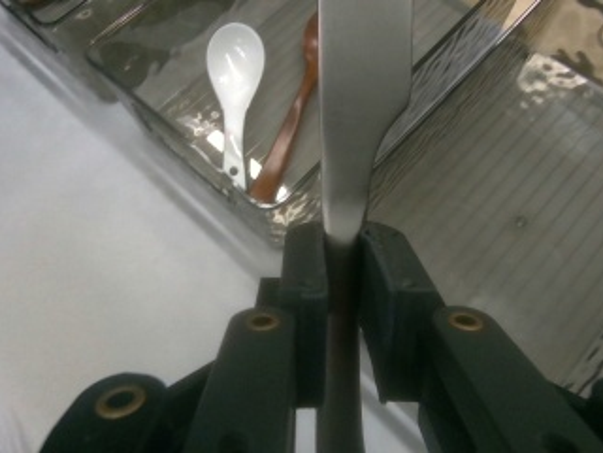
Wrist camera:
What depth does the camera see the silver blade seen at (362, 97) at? 8.0 cm
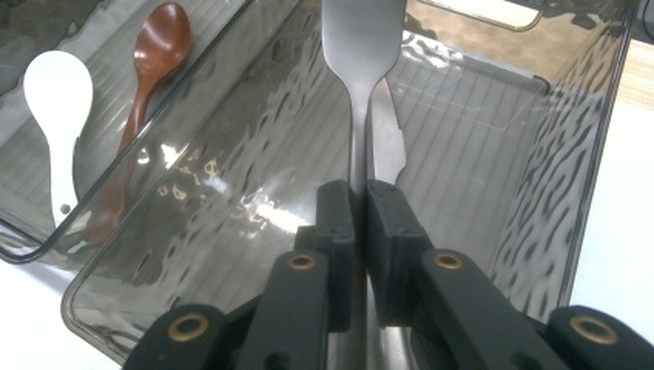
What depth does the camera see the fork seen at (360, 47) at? 8.3 cm
